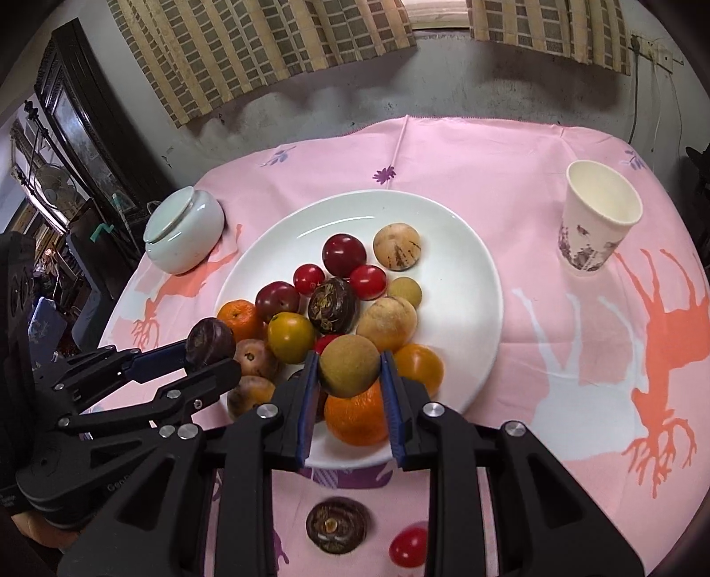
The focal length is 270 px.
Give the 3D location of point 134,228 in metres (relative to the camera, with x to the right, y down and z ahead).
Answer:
(-1.220, -0.347, 1.142)

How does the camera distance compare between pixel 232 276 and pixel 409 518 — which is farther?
pixel 232 276

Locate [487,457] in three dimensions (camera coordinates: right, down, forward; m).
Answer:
(0.041, 0.050, 0.063)

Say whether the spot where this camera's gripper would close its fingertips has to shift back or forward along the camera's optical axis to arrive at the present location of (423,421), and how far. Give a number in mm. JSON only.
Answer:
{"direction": "back", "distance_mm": 55}

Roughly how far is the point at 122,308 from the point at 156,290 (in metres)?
0.099

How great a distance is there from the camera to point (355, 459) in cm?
14.6

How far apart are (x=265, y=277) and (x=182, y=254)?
15.4 cm

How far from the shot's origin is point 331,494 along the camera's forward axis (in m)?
0.161

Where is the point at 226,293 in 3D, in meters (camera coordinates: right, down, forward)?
(-0.129, 0.003, 0.261)

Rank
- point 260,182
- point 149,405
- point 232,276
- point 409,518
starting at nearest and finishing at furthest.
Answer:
1. point 149,405
2. point 409,518
3. point 232,276
4. point 260,182

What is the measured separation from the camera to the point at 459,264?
21.7 centimetres

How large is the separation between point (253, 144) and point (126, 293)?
81.3cm

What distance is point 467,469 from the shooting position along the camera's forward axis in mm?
52

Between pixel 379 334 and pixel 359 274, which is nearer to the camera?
pixel 379 334

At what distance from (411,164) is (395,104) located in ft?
1.942

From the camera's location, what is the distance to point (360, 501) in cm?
15.3

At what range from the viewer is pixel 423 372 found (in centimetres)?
15.6

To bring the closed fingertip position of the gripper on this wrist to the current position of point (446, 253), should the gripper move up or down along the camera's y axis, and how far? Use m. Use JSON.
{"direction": "up", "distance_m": 0.069}

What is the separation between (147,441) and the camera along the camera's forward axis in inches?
2.43

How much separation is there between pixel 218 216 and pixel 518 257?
38.3 centimetres

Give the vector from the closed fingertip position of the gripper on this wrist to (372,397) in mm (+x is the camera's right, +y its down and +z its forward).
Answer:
(11, 28, 24)

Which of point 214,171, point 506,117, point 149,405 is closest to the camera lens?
point 149,405

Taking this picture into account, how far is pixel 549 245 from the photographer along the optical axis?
8.04 inches

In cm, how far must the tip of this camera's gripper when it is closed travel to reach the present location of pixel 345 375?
2.3

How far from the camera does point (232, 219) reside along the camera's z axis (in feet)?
1.204

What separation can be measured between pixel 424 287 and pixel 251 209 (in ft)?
0.895
